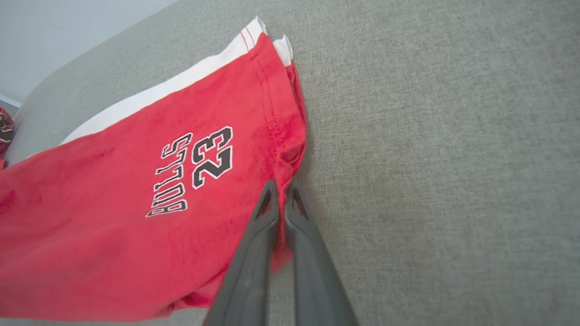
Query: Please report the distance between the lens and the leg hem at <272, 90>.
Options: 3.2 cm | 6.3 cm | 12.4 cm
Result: 12.4 cm
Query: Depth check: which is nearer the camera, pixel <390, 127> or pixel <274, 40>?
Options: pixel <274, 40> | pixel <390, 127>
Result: pixel <390, 127>
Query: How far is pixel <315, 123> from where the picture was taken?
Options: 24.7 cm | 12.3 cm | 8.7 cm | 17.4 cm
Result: 12.3 cm
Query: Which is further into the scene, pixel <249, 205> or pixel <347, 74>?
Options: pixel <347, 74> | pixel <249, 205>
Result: pixel <347, 74>
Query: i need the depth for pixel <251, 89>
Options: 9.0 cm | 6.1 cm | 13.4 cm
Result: 13.4 cm
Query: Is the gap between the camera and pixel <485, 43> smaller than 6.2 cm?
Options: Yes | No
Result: No
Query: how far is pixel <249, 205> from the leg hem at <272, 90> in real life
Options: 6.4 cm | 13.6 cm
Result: 6.4 cm
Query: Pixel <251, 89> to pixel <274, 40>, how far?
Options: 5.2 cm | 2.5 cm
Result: 5.2 cm
